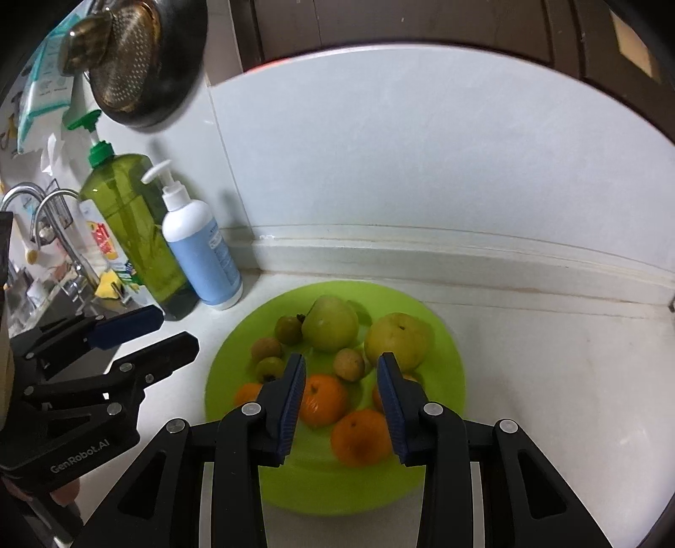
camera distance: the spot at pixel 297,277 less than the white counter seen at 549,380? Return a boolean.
false
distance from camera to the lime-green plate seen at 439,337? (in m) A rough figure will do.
0.21 metres
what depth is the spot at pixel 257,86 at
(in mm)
184 millimetres
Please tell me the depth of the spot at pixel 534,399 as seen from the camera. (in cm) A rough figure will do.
17 centimetres
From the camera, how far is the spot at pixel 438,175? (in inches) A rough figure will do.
8 inches
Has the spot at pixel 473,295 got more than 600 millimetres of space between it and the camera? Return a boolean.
false
